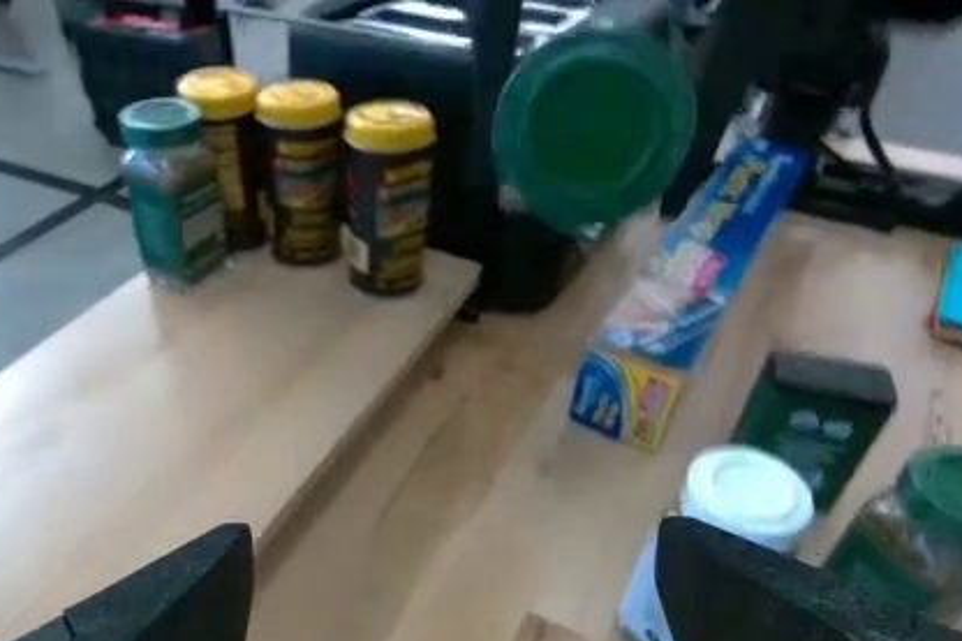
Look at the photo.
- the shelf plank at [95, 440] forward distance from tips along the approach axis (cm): 26.4
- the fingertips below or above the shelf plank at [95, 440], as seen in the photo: below
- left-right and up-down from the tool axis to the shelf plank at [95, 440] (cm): left by 15.7 / down by 8.6
